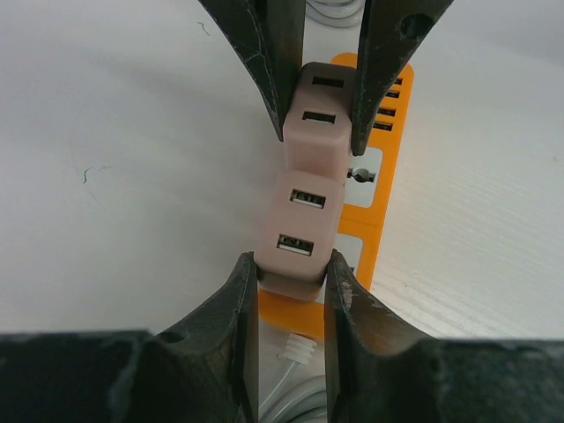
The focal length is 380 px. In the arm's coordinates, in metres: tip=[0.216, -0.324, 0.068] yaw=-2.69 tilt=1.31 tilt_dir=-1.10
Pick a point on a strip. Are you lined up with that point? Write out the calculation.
Strip: pixel (383, 178)
Where the gripper would land if it went straight down: (295, 260)
Gap right in the image ≈ 0.042 m
Gap up in the image ≈ 0.048 m
Image right, in the arm's axes = (cos(yaw), sin(yaw)) = (cos(-2.69), sin(-2.69)) = (-0.900, -0.436)
Image up, in the arm's axes = (-sin(yaw), cos(yaw)) = (0.436, -0.900)
Move = gap right * image right + gap up * image up = 0.042 * (-0.900, -0.436) + 0.048 * (0.436, -0.900) = (-0.017, -0.062) m
Goal = tip + move = (0.216, -0.324) + (-0.017, -0.062) = (0.199, -0.386) m
Length of the move = sqrt((-0.017)^2 + (-0.062)^2) = 0.064 m
Lined up (within 0.02 m)? 0.064 >= 0.02, so no
